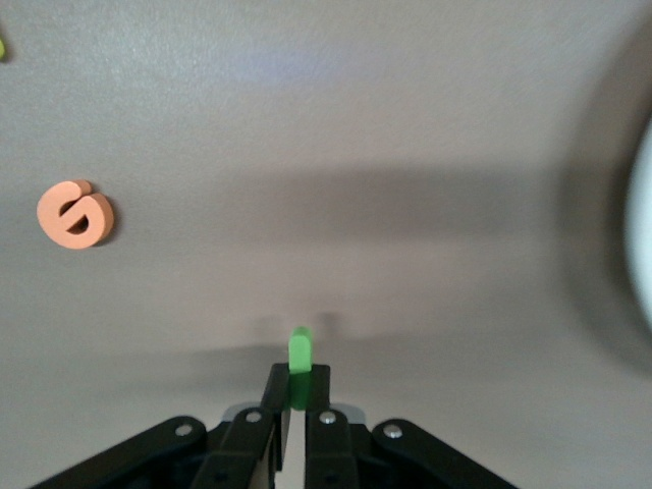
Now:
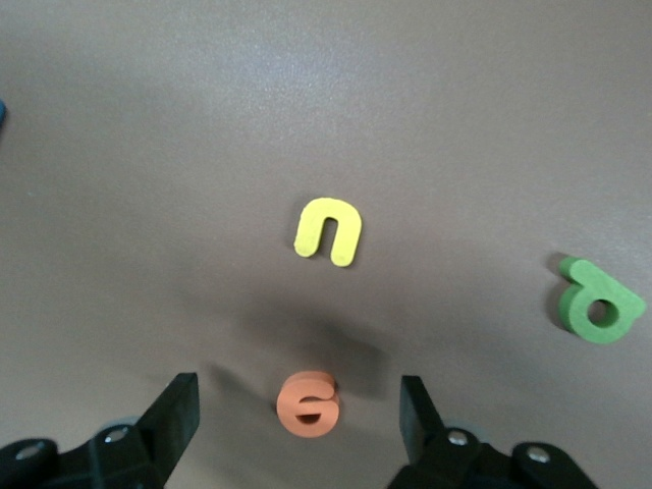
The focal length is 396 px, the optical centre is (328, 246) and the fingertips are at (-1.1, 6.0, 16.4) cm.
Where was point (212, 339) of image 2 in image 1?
out of view
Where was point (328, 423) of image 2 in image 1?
[96, 230]
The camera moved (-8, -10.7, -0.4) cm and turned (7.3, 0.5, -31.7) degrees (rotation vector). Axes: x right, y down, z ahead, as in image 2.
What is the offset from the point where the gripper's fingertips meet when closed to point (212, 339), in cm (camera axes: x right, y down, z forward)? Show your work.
Same point in image 1: out of view, so can't triangulate
Estimated depth ≈ 16.6 cm
Right of the camera = (x - centre x) · depth / focal length = (212 - 328) · 16.6 / 396 = -4.9 cm
Down from the camera = (y - centre y) · depth / focal length = (339 - 246) · 16.6 / 396 = 3.9 cm
From the fingertips = (right, down, depth) - fingertips = (-4.9, 3.9, 16.6) - (-1.1, 6.0, 16.4) = (-3.8, -2.1, 0.2) cm
Between the fingers? no
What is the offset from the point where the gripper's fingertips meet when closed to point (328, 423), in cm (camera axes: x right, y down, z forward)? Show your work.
Same point in image 1: (96, 230)
Lens distortion: small
With the camera's turn undone = (96, 230) rotated by (-7.3, -0.5, 31.7) degrees = (125, 159)
Parallax in y = 159 - 423 = -264 px
Pixels from centre = 159 - 246 = -87 px
Depth = (focal length · move down - pixels from centre · move ahead) / parallax = (396 · (-10.7) - (-87) · (-0.4)) / (-264) = (-4237.2 - 34.8) / (-264) = -4272 / (-264) = 16.2 cm
Right of the camera = (x - centre x) · depth / focal length = (328 - 328) · 16.2 / 396 = 0.0 cm
Down from the camera = (y - centre y) · depth / focal length = (423 - 246) · 16.2 / 396 = 7.2 cm
From the fingertips = (right, down, depth) - fingertips = (0.0, 7.2, 16.2) - (-1.1, 6.0, 16.4) = (1.1, 1.2, -0.2) cm
Between the fingers? maybe
